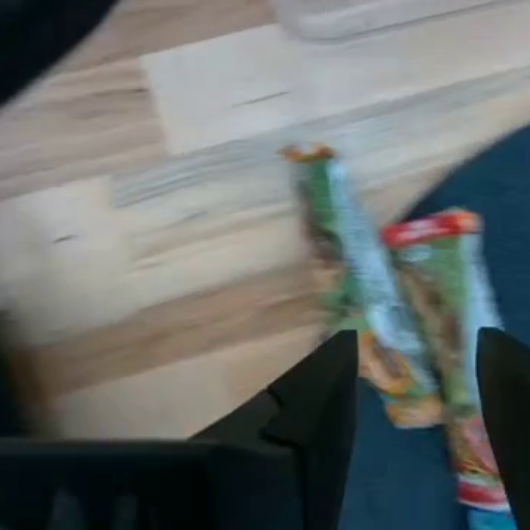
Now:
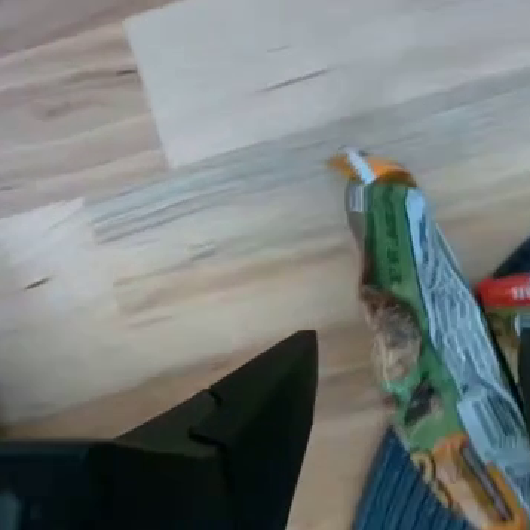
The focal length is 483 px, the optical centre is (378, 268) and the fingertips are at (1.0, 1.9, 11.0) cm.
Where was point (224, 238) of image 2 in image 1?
[210, 203]
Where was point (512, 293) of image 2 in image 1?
[403, 234]
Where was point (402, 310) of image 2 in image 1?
[331, 238]
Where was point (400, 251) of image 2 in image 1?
[329, 201]
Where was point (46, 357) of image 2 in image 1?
[65, 295]
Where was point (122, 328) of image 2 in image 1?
[130, 271]
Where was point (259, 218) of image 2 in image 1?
[234, 190]
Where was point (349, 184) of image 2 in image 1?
[296, 165]
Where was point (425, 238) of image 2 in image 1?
[346, 192]
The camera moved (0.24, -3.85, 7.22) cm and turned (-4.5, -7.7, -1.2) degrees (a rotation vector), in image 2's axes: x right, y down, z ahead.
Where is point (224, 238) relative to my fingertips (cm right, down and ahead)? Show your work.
Match in image 1: (210, 203)
Lens distortion: small
With the camera's turn undone = (210, 203) rotated by (4.5, 7.7, 1.2) degrees = (280, 164)
Shift in y = 164 - 238 = -74 px
Pixels from centre = 164 - 268 = -104 px
Depth = (focal length × move down - pixels from centre × move ahead) / shift = (483 × (-3.85) - (-104) × 7.22) / (-74) = (-1859.55 - (-750.88)) / (-74) = -1108.67 / (-74) = 15.0 cm
Right of the camera = (x - centre x) × depth / focal length = (224 - 378) × 15.0 / 483 = -4.8 cm
Down from the camera = (y - centre y) × depth / focal length = (238 - 268) × 15.0 / 483 = -0.9 cm
Offset = (right, down, depth) - fingertips = (-4.8, -0.9, 15.0) - (1.0, 1.9, 11.0) = (-5.8, -2.8, 4.0) cm
Would the fingertips close on that exact spot? no
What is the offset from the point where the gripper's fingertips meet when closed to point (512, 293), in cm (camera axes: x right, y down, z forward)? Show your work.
Match in image 1: (403, 234)
Lens distortion: small
With the camera's turn undone = (403, 234) rotated by (4.5, 7.7, 1.2) degrees = (471, 196)
Shift in y = 196 - 293 = -97 px
Pixels from centre = 196 - 268 = -72 px
Depth = (focal length × move down - pixels from centre × move ahead) / shift = (483 × (-3.85) - (-72) × 7.22) / (-97) = (-1859.55 - (-519.84)) / (-97) = -1339.71 / (-97) = 13.8 cm
Right of the camera = (x - centre x) × depth / focal length = (512 - 378) × 13.8 / 483 = 3.8 cm
Down from the camera = (y - centre y) × depth / focal length = (293 - 268) × 13.8 / 483 = 0.7 cm
Offset = (right, down, depth) - fingertips = (3.8, 0.7, 13.8) - (1.0, 1.9, 11.0) = (2.8, -1.2, 2.8) cm
Would the fingertips close on that exact spot? no
